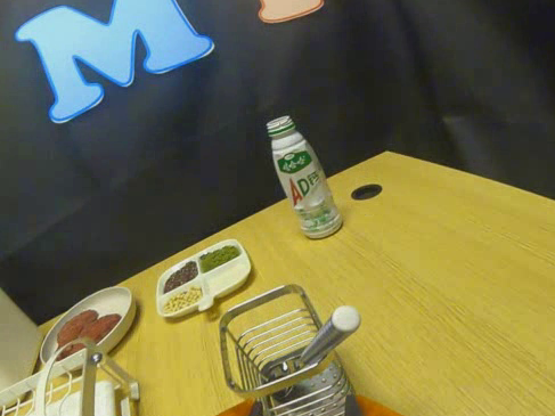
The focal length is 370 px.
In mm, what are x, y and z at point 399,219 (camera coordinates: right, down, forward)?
(178, 16, 526)

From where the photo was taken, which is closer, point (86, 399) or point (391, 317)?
point (86, 399)

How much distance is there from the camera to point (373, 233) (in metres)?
0.519

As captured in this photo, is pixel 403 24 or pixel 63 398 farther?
pixel 403 24

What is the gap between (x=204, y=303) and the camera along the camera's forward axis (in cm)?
47.1

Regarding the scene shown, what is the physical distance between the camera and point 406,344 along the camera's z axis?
0.946 ft

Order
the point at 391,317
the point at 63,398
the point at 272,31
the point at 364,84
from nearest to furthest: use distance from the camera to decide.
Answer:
the point at 391,317 → the point at 63,398 → the point at 272,31 → the point at 364,84

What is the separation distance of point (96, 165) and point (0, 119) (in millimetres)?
262

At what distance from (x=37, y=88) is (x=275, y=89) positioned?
0.507 metres

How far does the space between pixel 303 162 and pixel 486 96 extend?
1.805ft

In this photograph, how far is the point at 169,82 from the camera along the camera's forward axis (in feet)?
2.298

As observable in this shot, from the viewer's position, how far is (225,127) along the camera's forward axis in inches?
29.75

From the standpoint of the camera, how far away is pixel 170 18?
2.188 feet

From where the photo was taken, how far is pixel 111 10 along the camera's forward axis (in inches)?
24.46

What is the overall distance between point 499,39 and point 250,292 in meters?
0.784

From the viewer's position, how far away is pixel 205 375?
1.155 feet

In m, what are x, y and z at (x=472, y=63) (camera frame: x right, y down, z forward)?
(0.434, -0.402, 0.720)
